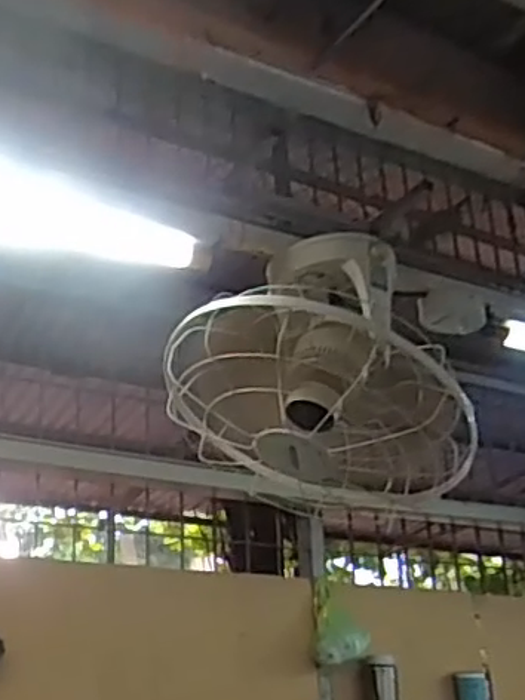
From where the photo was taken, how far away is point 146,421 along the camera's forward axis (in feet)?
7.873

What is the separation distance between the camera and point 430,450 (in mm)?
1088

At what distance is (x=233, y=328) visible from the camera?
119.4 centimetres

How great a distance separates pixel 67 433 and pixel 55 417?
0.189 ft

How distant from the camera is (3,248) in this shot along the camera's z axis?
2.297m

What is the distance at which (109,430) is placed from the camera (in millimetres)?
2376

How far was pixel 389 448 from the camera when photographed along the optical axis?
1.169 metres

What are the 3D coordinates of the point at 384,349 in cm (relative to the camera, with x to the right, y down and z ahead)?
(16.5, 0.3, 121.1)

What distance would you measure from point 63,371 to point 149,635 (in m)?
0.787

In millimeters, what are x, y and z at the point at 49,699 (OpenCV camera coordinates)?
(-550, 911, 2039)

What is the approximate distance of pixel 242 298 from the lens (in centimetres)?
115.2

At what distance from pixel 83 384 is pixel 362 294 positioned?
4.299 feet

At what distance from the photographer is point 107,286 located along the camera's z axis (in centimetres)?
235.6

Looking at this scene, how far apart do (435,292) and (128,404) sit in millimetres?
1185

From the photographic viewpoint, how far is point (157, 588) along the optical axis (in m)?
2.193

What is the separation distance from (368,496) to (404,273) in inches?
15.60

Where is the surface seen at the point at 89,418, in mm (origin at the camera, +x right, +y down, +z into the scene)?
(-496, 197, 2369)
